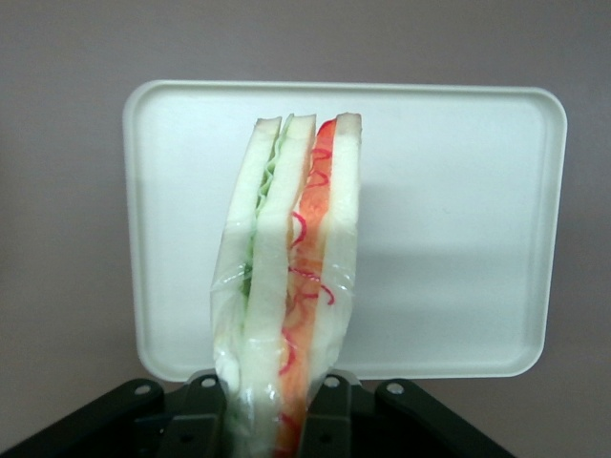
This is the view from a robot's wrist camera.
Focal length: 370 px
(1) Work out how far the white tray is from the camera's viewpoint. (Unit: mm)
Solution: 335
